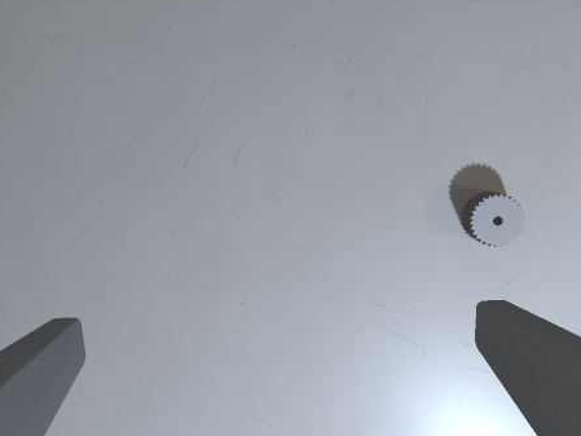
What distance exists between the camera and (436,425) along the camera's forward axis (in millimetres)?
333

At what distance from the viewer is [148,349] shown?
0.32 m

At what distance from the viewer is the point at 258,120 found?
29.3 cm

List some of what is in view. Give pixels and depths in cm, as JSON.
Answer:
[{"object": "gear", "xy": [493, 219], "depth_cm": 30.2}]

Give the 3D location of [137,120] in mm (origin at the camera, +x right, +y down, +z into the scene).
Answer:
(-105, -67, 292)

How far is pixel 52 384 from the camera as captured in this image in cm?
10.4

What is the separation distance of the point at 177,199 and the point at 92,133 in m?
0.07

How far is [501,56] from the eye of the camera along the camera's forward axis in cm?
28.8

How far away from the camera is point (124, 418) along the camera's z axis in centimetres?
33.1

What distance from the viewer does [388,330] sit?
32.0 centimetres

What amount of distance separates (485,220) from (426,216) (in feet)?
0.12

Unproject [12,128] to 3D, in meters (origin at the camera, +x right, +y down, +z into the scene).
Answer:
(-0.195, -0.063, 0.292)

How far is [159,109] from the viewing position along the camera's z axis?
291 mm
